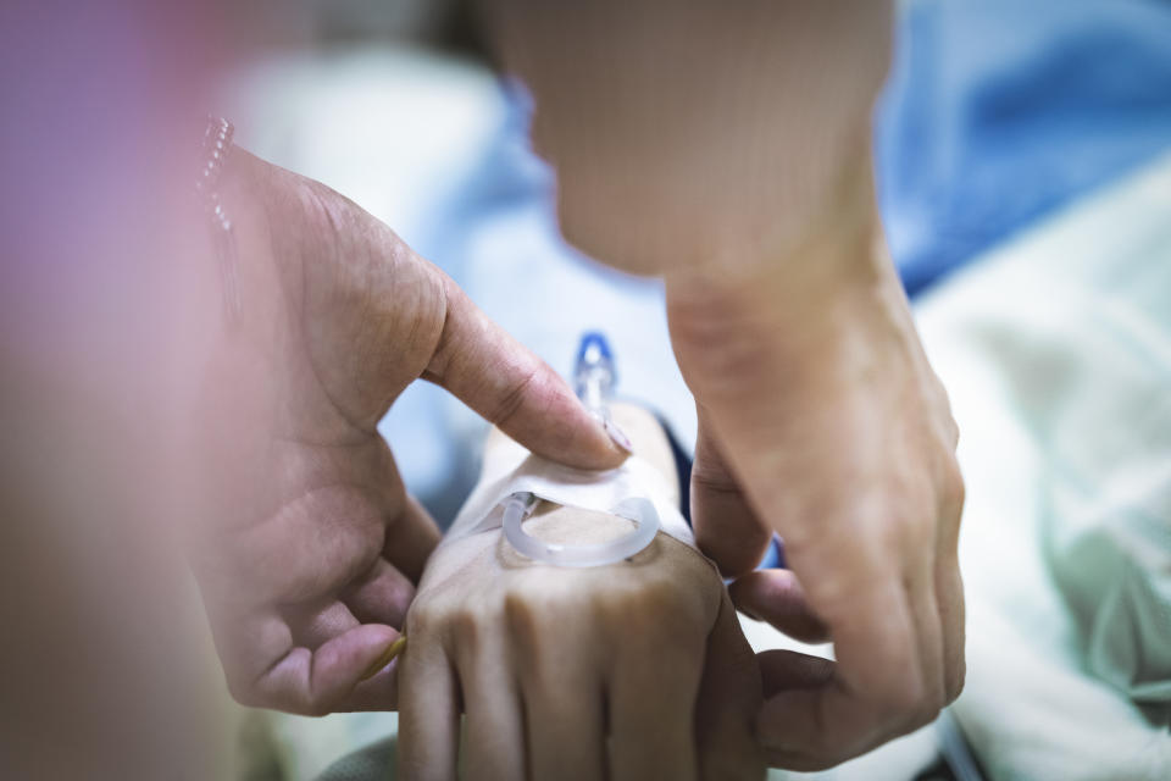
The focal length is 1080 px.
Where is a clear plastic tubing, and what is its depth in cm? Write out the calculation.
Location: (581, 552)
Endpoints: (504, 533), (654, 535)
Span in pixels = sqrt((654 - 504)^2 + (535 - 533)^2) = 150 px
True span: about 3.7 cm
Depth = focal length * true span / span in pixels = 1080 * 3.7 / 150 = 26.6 cm
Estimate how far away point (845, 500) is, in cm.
22.3
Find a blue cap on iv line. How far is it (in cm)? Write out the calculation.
Location: (594, 372)
Endpoints: (592, 331), (598, 416)
Span in pixels = sqrt((598 - 592)^2 + (416 - 331)^2) = 85 px
True span: about 3.0 cm
Depth = focal length * true span / span in pixels = 1080 * 3.0 / 85 = 38.1 cm
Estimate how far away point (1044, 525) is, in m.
0.360
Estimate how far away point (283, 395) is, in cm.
29.1
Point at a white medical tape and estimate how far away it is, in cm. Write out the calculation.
Location: (567, 492)
Endpoints: (477, 487), (677, 507)
Span in pixels = sqrt((677 - 477)^2 + (507 - 487)^2) = 201 px
True span: about 5.8 cm
Depth = focal length * true span / span in pixels = 1080 * 5.8 / 201 = 31.2 cm
